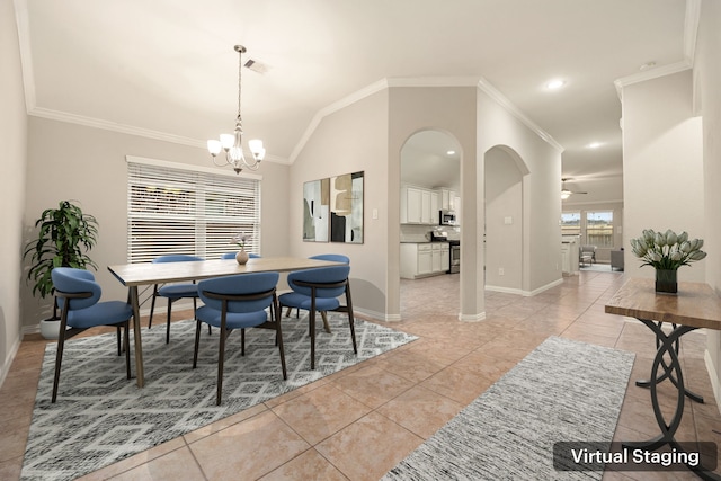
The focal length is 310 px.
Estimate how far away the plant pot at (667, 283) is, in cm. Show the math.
Edge pixels: (666, 269), (666, 294)
Actual size ≈ 14.5 cm
Apparent size = 294 − 269 = 25 px
Depth = focal length × actual size ÷ apparent size = 310 × 14.5 ÷ 25 = 179.8 cm
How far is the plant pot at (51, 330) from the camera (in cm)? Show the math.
Edge pixels: (50, 318), (50, 339)
Actual size ≈ 21.4 cm
Apparent size = 339 − 318 = 21 px
Depth = focal length × actual size ÷ apparent size = 310 × 21.4 ÷ 21 = 315.9 cm
